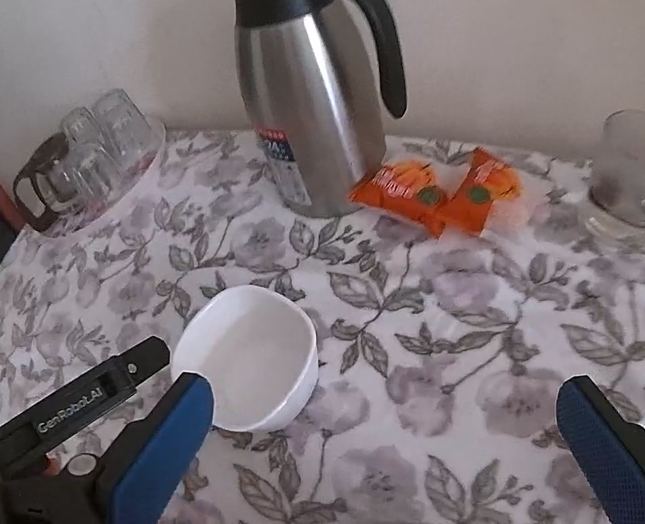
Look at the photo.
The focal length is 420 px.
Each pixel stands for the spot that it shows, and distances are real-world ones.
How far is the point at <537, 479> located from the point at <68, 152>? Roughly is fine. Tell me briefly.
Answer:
roughly 692 millimetres
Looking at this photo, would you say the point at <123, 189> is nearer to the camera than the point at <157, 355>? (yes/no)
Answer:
No
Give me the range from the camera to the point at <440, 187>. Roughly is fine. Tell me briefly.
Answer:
Roughly 375 millimetres from the viewpoint.
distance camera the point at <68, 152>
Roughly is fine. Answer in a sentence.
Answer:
That's 532 millimetres.
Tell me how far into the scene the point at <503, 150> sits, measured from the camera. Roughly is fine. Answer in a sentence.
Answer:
That's 432 millimetres.
